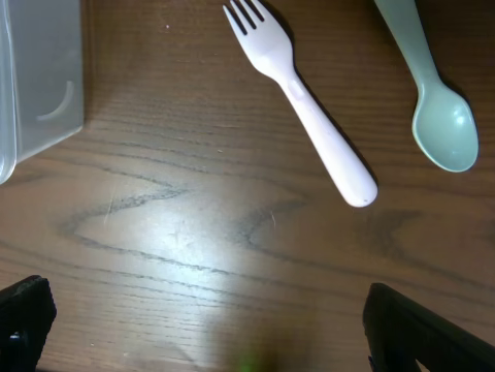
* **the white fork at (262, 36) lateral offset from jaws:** 3.4 cm to the right
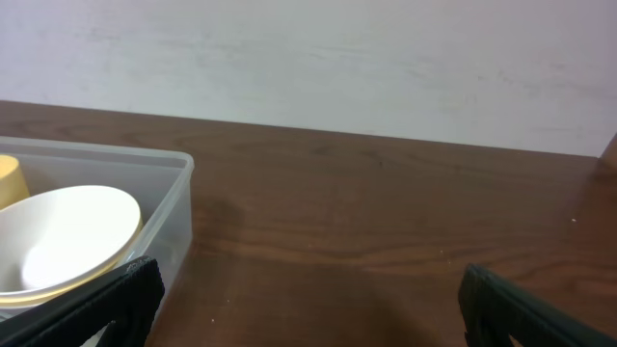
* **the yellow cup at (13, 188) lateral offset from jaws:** 25.5 cm to the left
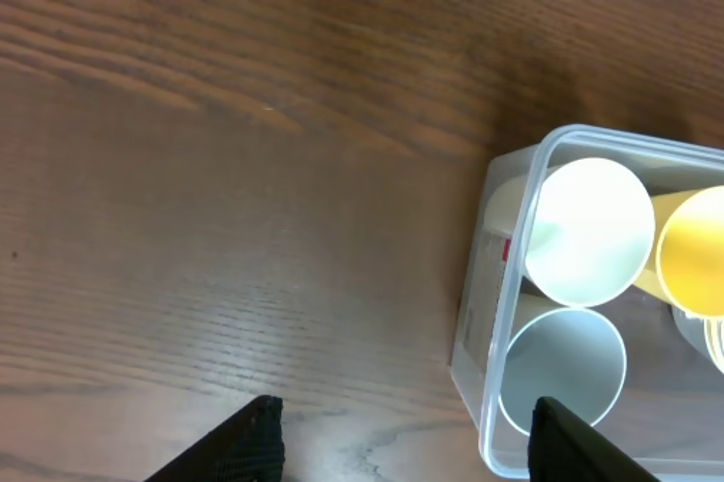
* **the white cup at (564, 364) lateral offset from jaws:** 10.5 cm to the right
